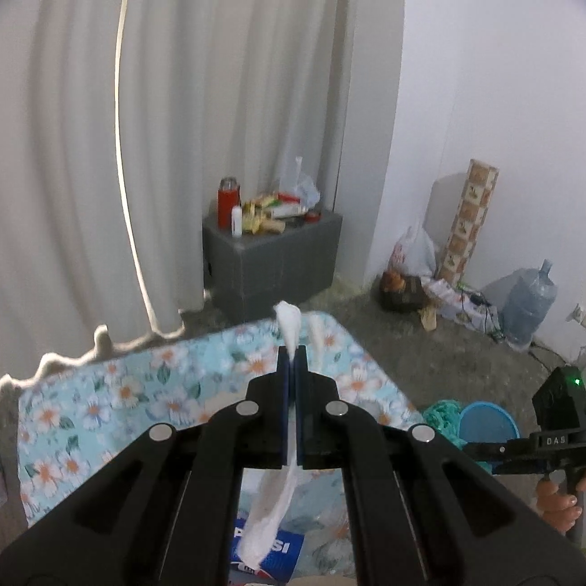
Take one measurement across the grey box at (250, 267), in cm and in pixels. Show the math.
Actual size ~ 60.3 cm
Edge pixels: (205, 270), (334, 264)
Size in the image = sqrt((334 - 205)**2 + (270 - 264)**2) = 129 px
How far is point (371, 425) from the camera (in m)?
0.07
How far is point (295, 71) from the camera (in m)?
0.96
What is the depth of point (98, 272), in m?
0.79
